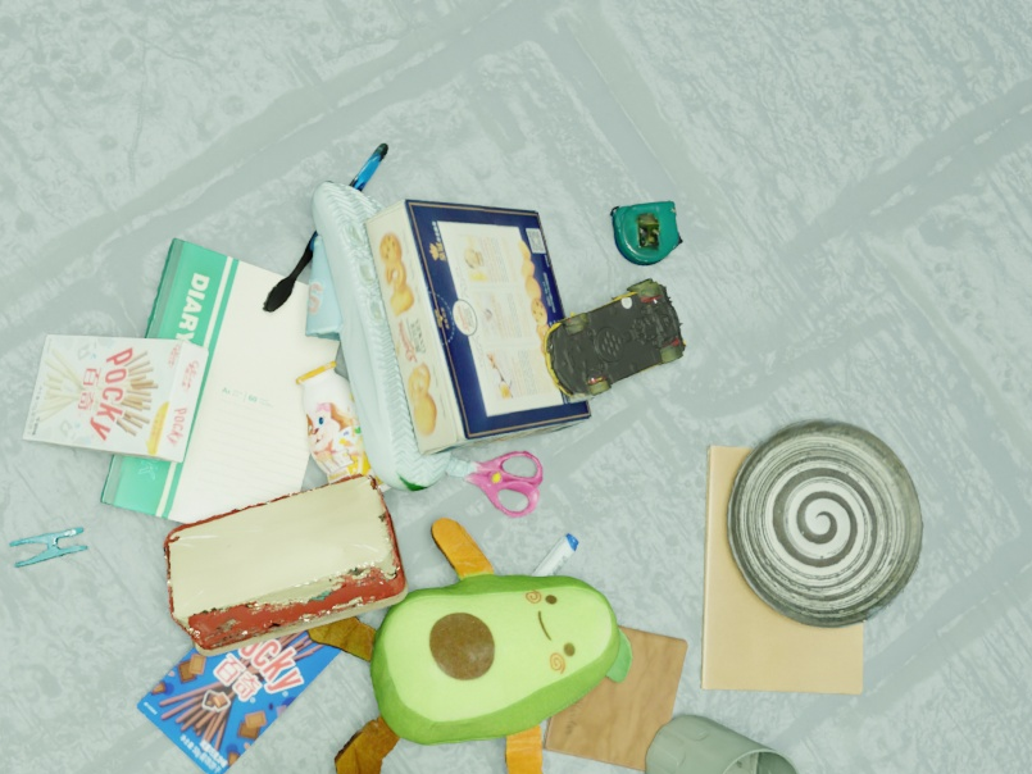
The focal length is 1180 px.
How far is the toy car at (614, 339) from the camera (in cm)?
95.9
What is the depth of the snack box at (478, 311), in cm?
90.8
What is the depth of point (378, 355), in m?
0.86
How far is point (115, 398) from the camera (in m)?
0.85
